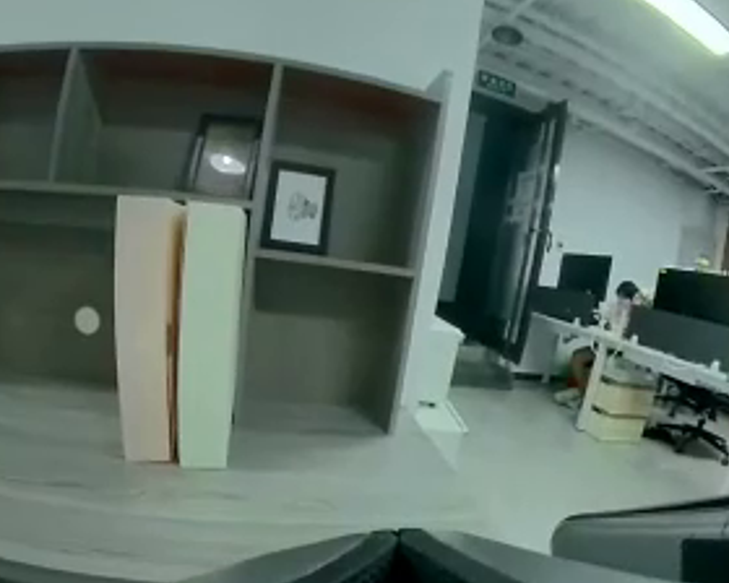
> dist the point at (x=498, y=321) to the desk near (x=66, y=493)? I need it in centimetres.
357.4 centimetres
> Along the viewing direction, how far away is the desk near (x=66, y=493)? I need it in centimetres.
34.1 centimetres
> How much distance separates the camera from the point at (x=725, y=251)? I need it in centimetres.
387.8 centimetres
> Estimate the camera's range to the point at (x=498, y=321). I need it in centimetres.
354.2 centimetres
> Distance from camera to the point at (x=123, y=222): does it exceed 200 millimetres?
yes
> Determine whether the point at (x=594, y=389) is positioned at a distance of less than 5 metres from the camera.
yes
